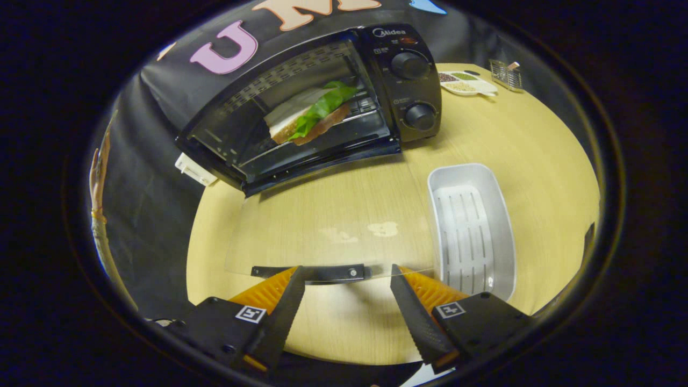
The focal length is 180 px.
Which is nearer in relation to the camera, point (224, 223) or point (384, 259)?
point (384, 259)

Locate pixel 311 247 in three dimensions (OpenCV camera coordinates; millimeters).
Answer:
(-49, 70, 220)

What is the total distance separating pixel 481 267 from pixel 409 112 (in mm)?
198

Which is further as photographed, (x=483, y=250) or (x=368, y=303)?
(x=368, y=303)

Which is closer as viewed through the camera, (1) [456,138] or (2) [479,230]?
(2) [479,230]

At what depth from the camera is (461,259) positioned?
0.142m

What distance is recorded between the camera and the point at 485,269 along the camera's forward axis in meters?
0.125

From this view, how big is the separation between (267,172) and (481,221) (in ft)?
0.974

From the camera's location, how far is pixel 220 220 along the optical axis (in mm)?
351

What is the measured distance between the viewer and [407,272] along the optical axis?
0.123 meters

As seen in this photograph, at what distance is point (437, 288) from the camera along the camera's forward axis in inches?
3.65

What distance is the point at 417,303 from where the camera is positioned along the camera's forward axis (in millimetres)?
78

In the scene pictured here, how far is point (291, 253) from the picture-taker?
0.740 feet

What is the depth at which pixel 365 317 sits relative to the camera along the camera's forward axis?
0.492 ft

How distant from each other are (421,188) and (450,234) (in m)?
0.075

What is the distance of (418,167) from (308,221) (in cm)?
17.6

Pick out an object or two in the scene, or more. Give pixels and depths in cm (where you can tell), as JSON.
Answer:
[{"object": "toaster oven", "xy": [400, 80], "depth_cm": 12.1}, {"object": "door handle", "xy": [313, 272]}, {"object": "empty white tray", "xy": [502, 252]}, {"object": "flat-lying glass door", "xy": [328, 220]}, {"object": "sandwich", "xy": [308, 114]}, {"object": "tabletop", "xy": [516, 140]}]

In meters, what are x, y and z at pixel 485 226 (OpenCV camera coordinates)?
(0.146, 0.031, 0.145)
